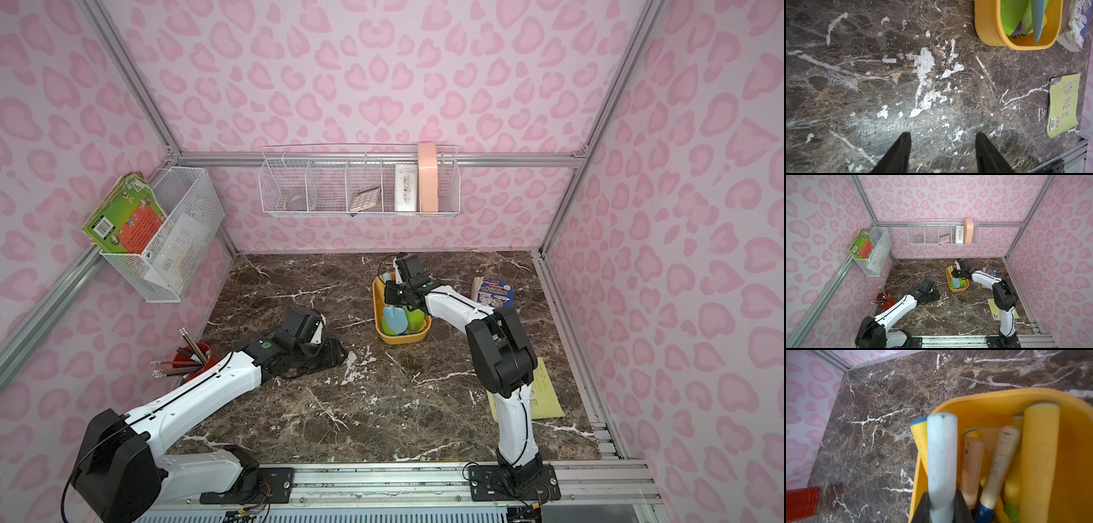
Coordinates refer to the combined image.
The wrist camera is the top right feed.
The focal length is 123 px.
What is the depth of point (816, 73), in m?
0.141
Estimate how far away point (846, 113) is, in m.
0.156
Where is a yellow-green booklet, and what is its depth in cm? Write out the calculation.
Pixel: (1064, 105)
Opposite edges: (1062, 132), (1065, 75)
Size in pixels = √((1065 − 1062)² + (132 − 75)²) = 57 px
Physical size ≈ 18.1 cm
Distance = focal length × physical size / size in pixels = 123 × 18.1 / 57 = 39.1 cm
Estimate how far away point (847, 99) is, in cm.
15.6
